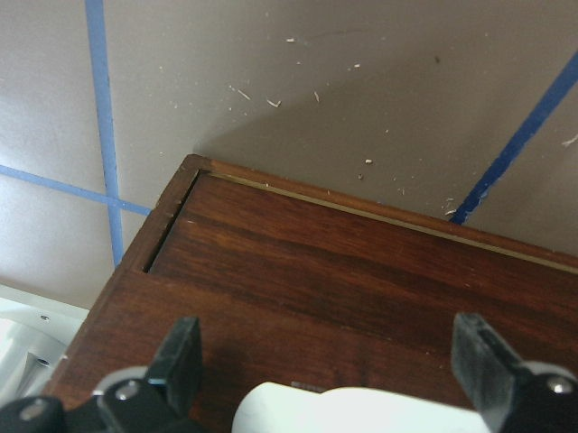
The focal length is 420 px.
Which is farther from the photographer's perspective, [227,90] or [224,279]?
[227,90]

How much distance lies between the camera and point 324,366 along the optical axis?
187 millimetres

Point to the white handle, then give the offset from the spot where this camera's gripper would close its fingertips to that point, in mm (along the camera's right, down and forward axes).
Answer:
(361,410), offset (17, 45, 22)

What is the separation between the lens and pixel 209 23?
0.705 ft

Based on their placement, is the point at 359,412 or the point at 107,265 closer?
the point at 359,412

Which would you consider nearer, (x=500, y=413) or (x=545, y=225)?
(x=500, y=413)

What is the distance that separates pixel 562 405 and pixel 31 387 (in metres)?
0.540

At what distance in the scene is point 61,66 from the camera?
247mm

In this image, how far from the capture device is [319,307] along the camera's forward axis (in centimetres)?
21.1

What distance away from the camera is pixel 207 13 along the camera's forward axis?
21.1 centimetres

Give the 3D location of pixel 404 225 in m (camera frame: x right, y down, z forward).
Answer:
(0.068, 0.007, 0.268)

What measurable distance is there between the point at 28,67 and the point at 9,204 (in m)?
0.148

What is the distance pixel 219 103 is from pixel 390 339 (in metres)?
0.160

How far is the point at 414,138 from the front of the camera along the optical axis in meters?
0.240

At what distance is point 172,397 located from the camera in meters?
0.112

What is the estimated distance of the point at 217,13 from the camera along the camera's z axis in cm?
21.1

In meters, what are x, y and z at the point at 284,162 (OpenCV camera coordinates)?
(-0.007, -0.033, 0.268)

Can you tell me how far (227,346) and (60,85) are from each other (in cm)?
19.3
